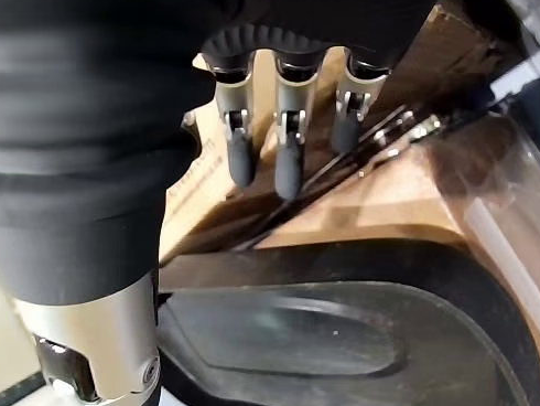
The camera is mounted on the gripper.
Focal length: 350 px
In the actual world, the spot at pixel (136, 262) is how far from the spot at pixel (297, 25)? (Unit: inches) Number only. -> 2.3
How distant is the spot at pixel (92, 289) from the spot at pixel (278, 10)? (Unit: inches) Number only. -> 2.5
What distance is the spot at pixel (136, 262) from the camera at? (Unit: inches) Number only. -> 2.7
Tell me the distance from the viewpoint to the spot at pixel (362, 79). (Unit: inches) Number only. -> 5.0
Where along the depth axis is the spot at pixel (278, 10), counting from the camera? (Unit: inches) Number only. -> 2.6
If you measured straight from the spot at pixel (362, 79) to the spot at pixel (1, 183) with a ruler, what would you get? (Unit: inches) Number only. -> 4.4
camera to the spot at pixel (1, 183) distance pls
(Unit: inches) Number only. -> 2.0
